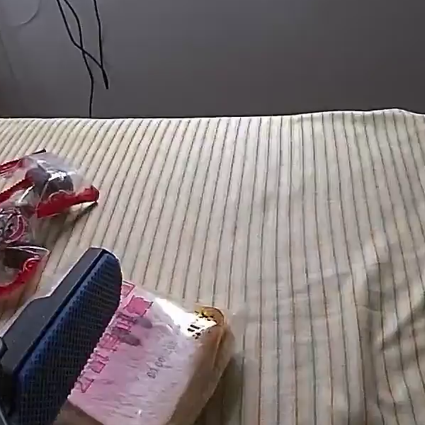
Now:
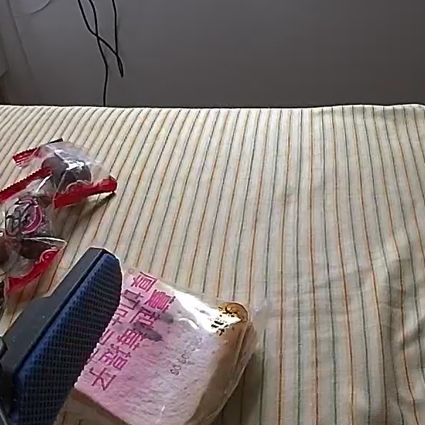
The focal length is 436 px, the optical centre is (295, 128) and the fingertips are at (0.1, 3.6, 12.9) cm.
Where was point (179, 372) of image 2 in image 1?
[156, 375]
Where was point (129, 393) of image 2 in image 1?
[109, 397]
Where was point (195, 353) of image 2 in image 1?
[171, 357]
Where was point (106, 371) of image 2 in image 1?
[85, 375]
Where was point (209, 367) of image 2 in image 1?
[186, 371]
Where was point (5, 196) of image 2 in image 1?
out of view
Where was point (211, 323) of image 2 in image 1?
[188, 327]
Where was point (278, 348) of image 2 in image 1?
[257, 352]
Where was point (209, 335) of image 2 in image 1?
[186, 339]
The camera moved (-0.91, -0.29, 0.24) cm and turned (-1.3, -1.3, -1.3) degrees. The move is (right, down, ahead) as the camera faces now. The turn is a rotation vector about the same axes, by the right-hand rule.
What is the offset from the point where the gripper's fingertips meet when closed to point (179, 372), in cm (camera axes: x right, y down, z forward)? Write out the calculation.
Same point in image 1: (156, 375)
Lens distortion: too large to triangulate
Depth ≈ 17.1 cm
Right of the camera ≈ -5.3 cm
Down from the camera ≈ 11.1 cm
Offset = (right, down, depth) − fingertips = (-5.3, 11.1, 17.1) − (0.1, 3.6, 12.9) = (-5.4, 7.5, 4.2) cm
Between the fingers? no
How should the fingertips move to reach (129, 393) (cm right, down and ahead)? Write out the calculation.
Same point in image 1: (109, 397)
Lens distortion: too large to triangulate
Depth ≈ 15.9 cm
Right of the camera ≈ -7.5 cm
Down from the camera ≈ 12.0 cm
Offset = (right, down, depth) − fingertips = (-7.5, 12.0, 15.9) − (0.1, 3.6, 12.9) = (-7.6, 8.4, 3.0) cm
Between the fingers? no
